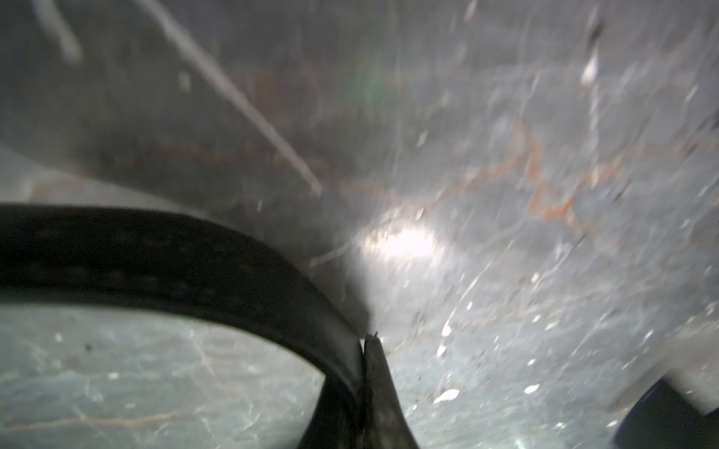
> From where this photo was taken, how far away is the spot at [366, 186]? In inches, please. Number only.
2.7
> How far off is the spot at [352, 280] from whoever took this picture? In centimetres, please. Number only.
8.2
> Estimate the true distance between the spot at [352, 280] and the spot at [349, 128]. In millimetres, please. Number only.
45
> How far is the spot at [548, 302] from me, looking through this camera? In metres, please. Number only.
0.102
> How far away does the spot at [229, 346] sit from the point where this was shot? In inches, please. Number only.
3.5
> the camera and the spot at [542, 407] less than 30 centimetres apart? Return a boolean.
True
